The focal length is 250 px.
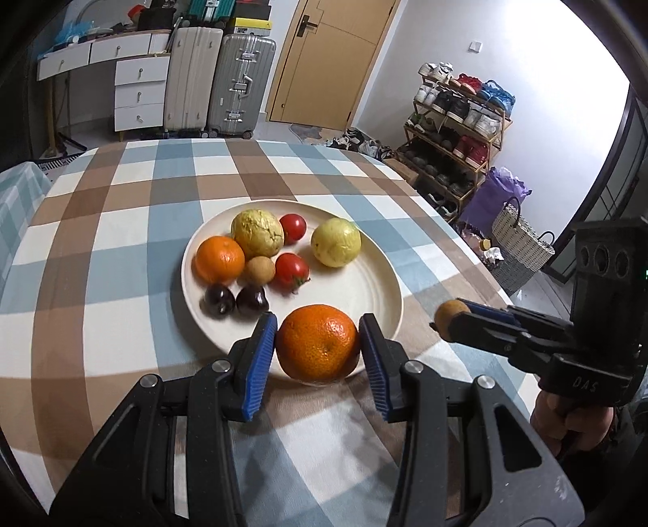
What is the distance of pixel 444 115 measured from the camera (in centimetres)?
148.9

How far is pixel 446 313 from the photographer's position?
5.72 inches

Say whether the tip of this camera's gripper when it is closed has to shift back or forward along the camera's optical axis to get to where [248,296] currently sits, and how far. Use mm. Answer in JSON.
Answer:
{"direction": "forward", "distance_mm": 75}

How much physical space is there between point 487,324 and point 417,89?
9.672ft

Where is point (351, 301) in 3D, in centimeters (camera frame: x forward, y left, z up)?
(26.6, -3.7, -5.1)

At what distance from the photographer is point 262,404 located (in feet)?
0.546

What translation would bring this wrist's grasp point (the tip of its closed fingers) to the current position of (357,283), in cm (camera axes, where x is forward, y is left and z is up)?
(15.5, -4.6, 0.1)

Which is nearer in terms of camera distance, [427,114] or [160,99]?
[160,99]

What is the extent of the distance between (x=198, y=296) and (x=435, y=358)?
0.845 feet

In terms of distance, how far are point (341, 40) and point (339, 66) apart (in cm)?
36.8

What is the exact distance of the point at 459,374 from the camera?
235 millimetres

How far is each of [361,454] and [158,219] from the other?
1.099 feet

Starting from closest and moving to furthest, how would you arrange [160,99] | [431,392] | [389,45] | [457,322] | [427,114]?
[431,392], [457,322], [160,99], [427,114], [389,45]

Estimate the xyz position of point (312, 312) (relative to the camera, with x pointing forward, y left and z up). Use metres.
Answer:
(0.123, 0.003, -0.029)

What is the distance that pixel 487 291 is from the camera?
37.9 cm

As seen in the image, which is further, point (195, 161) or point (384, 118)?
point (384, 118)

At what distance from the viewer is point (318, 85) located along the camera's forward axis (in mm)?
2566

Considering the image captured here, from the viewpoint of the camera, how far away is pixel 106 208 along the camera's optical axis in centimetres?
24.6

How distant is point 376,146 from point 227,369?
8.396ft

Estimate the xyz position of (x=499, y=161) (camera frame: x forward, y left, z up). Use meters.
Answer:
(1.479, -1.432, 0.729)

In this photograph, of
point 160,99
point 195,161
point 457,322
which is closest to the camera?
point 457,322

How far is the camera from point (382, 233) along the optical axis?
15.49 inches

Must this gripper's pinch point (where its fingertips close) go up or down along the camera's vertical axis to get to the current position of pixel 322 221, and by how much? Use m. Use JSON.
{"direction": "up", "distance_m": 0.079}

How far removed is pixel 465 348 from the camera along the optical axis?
0.267 meters

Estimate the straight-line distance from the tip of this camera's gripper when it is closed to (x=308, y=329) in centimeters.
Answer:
1.5

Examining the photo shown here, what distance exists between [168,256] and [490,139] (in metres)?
1.891

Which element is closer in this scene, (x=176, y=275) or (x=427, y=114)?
(x=176, y=275)
